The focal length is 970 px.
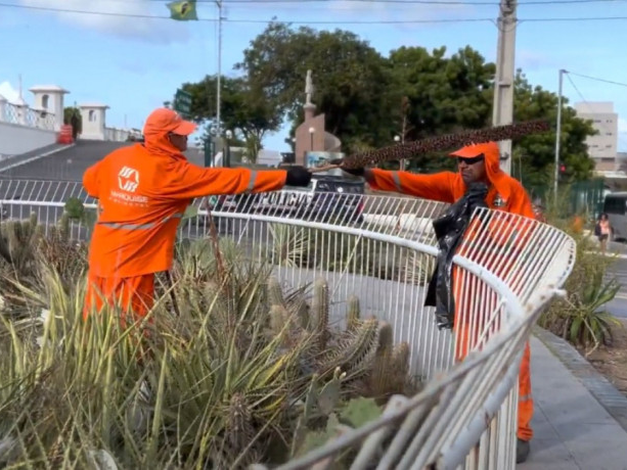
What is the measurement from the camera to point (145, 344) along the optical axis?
429cm

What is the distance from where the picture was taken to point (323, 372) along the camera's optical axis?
474 centimetres

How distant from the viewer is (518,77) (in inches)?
2155

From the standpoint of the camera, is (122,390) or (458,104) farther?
(458,104)

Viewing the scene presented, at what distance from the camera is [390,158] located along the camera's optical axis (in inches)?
188

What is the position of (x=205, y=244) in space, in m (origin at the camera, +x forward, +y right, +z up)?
(7.12, -0.80, -0.07)

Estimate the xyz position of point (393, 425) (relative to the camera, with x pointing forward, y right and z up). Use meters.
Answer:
(1.82, 0.15, -0.36)

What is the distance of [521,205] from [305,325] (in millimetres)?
1332

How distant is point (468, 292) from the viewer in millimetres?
4365

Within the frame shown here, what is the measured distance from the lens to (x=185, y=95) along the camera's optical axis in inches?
705

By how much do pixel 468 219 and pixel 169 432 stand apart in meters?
1.96

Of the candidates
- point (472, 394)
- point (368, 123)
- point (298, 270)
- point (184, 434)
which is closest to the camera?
point (472, 394)

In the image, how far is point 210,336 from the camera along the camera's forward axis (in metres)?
4.37

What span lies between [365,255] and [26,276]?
2799mm

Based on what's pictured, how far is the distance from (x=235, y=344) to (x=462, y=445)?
2.28 metres

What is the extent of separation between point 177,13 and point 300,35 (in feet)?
64.7

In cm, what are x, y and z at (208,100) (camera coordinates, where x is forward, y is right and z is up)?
(6205, -674, 861)

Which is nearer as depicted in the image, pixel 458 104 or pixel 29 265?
pixel 29 265

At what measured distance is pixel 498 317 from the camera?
3509 millimetres

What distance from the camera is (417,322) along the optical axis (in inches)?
234

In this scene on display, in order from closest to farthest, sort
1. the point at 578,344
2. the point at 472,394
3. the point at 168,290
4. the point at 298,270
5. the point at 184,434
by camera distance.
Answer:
the point at 472,394, the point at 184,434, the point at 168,290, the point at 298,270, the point at 578,344

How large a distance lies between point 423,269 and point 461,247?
1266 mm

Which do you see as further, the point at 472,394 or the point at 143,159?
the point at 143,159
